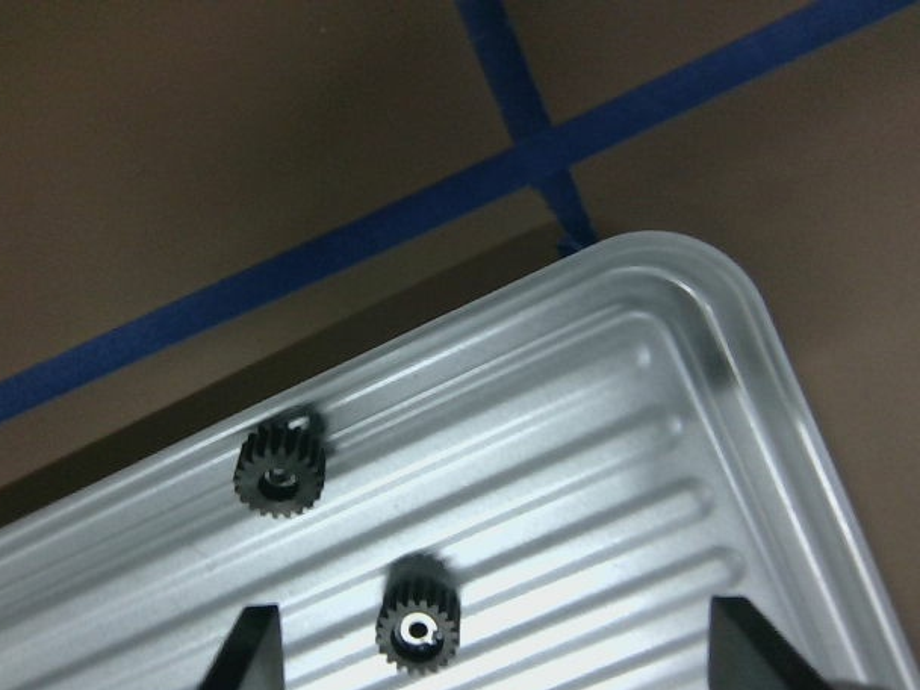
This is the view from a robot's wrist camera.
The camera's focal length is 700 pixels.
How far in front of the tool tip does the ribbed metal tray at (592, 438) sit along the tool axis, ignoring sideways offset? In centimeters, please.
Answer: 2.6 cm
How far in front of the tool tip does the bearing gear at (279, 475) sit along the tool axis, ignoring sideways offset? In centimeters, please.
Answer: 2.0 cm
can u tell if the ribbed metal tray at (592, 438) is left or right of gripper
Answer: right
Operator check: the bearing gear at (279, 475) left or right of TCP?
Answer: left
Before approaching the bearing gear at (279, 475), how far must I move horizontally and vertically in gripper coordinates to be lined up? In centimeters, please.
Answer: left: 5.2 cm and up: 2.7 cm
